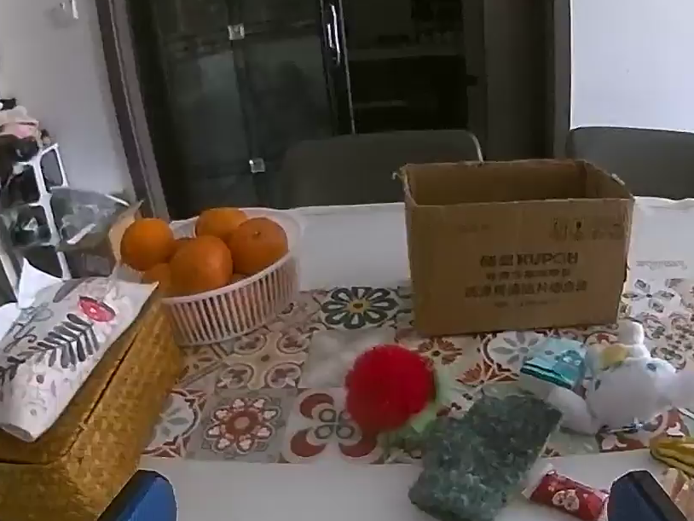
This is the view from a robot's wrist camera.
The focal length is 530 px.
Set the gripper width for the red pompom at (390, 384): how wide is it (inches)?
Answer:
approx. 3.1 inches
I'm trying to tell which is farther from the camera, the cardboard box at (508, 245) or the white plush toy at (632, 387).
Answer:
the cardboard box
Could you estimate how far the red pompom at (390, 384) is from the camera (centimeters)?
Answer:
approx. 43.3 centimeters
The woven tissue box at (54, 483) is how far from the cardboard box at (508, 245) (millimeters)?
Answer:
approx. 468 millimeters
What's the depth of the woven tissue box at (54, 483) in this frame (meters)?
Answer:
approx. 0.341 meters
